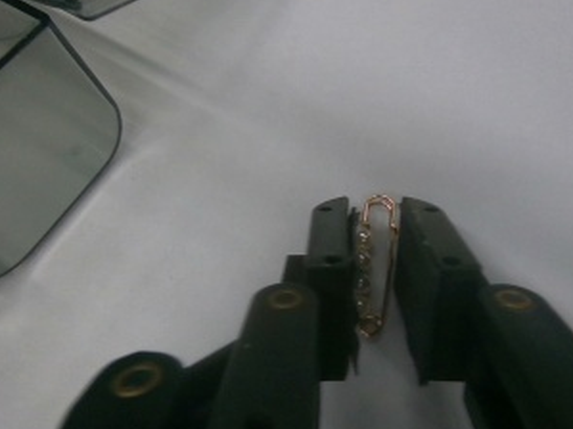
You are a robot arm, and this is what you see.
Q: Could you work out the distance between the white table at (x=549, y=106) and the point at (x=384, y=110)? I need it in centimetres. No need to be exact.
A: Approximately 5 cm.
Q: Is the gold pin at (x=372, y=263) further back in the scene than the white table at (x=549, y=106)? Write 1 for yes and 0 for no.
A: 0
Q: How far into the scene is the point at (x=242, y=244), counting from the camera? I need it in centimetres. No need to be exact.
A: Approximately 12 cm.
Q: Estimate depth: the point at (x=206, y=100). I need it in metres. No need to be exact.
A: Approximately 0.14 m.
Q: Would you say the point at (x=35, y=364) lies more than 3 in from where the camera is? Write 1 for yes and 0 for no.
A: 1
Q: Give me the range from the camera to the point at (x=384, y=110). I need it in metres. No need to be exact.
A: Approximately 0.13 m.
